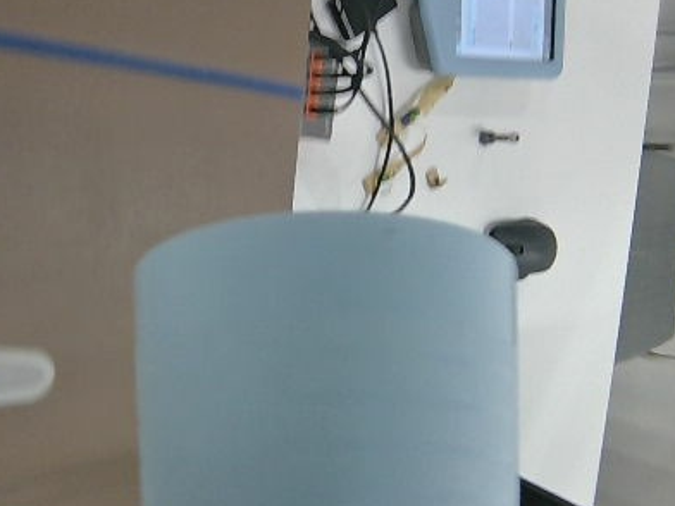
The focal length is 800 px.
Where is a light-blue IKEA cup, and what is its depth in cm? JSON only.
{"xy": [326, 357], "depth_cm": 10.3}
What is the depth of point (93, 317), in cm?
48.2
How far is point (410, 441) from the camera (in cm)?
10.4
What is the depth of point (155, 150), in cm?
49.3
